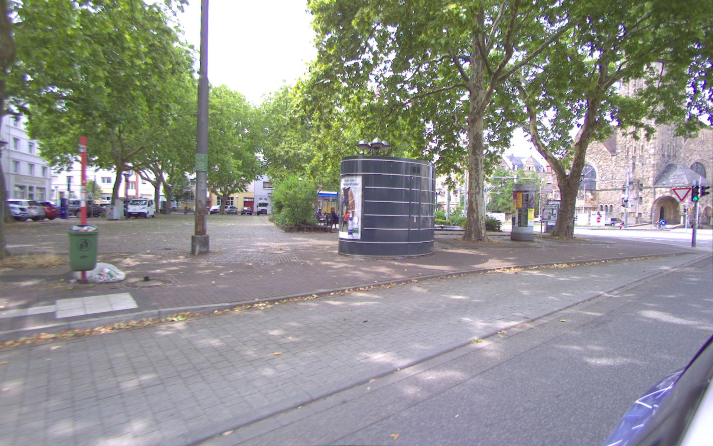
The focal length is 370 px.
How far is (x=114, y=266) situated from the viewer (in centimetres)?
779

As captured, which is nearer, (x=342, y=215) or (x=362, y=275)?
(x=362, y=275)

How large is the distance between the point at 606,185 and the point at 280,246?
80.1m

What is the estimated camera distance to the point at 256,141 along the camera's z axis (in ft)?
180

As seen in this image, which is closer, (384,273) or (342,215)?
(384,273)

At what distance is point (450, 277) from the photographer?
346 inches

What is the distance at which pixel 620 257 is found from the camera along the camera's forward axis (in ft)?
42.6

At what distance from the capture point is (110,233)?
16.3m

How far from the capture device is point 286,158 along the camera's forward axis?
5930cm

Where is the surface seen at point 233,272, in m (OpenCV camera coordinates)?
(-2.46, 1.08, 7.63)

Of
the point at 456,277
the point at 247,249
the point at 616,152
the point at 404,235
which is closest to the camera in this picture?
the point at 456,277

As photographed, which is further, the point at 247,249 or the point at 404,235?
the point at 247,249

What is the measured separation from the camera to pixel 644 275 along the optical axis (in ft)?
31.3

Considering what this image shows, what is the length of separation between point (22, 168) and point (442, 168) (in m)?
59.0

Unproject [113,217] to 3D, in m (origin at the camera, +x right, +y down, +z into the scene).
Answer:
(-18.53, -0.08, 28.72)

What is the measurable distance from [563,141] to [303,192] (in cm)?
2181

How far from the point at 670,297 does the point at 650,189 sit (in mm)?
73752

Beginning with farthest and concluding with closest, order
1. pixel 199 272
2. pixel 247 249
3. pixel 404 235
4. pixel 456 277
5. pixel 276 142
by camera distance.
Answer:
pixel 276 142, pixel 247 249, pixel 404 235, pixel 456 277, pixel 199 272

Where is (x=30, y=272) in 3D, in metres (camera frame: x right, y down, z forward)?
(-5.96, 0.96, 6.84)

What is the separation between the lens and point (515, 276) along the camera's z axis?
9.03m

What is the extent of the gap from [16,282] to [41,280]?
314mm

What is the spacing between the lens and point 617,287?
8062 millimetres

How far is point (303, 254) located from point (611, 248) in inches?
505
